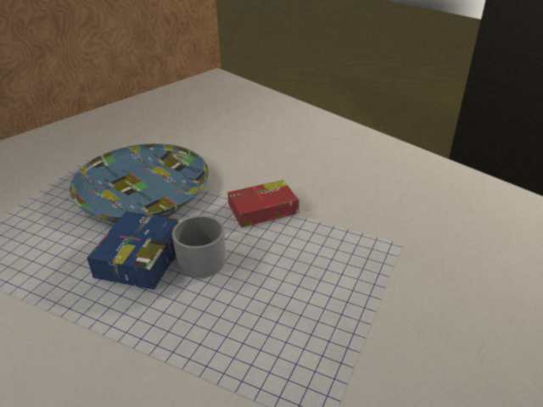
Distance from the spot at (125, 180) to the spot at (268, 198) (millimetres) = 311mm
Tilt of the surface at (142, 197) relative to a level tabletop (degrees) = 0 deg
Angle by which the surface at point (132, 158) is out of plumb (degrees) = 69 deg
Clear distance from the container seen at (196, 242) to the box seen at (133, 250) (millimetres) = 8mm
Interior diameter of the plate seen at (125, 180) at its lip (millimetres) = 256mm
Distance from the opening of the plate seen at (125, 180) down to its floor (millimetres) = 25mm
